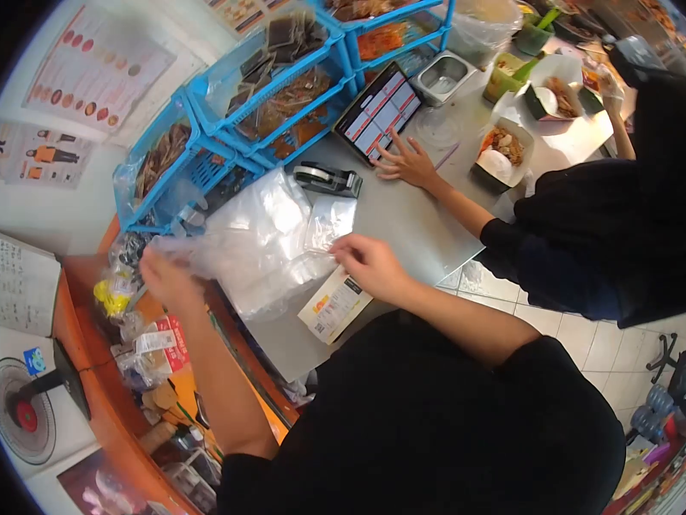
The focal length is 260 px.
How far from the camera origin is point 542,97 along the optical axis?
0.496 metres

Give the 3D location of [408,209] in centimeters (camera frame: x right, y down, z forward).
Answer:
(16.8, -12.3, 65.8)

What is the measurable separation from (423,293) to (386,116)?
46.4 cm

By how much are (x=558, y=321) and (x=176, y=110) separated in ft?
6.860

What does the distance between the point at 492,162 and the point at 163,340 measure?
1.110 m

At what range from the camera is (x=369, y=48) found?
51.0 cm

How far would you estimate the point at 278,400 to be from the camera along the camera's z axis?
0.788 metres

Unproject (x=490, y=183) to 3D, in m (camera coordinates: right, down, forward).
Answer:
(0.376, -0.197, 0.584)

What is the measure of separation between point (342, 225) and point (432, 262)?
0.244 m

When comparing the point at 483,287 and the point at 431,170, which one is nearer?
the point at 431,170

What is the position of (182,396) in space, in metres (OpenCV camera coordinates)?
(-0.707, 0.577, 0.862)

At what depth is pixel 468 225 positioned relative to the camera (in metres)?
0.531

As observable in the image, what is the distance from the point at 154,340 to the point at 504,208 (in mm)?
1121

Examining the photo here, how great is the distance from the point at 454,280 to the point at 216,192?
1.293m

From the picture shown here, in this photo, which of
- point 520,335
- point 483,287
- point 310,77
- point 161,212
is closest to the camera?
point 520,335

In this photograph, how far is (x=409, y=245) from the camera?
650mm

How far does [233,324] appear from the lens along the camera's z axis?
83.3 cm

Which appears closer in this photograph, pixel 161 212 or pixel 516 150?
pixel 516 150

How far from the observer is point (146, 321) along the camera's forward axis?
862mm

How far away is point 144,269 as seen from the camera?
1.098ft

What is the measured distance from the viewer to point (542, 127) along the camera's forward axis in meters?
0.545

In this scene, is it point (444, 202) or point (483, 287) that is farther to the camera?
point (483, 287)

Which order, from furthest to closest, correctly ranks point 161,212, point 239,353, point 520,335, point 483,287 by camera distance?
point 483,287 > point 239,353 > point 161,212 > point 520,335
